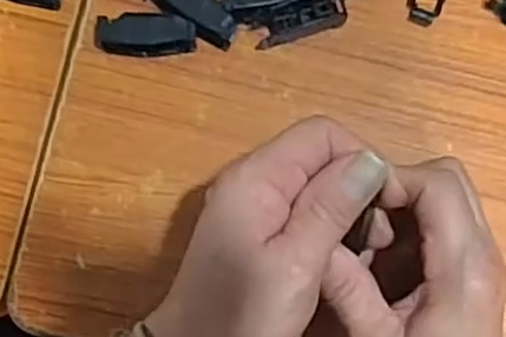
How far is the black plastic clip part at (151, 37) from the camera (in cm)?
36.8
